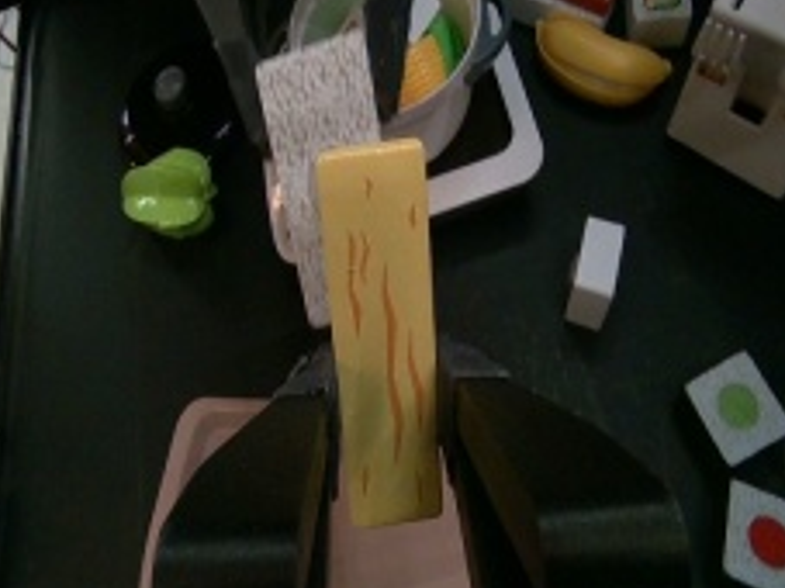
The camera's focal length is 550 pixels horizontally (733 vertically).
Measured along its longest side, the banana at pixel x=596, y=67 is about 8.3 cm.
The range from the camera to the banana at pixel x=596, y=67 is 37.9 cm.
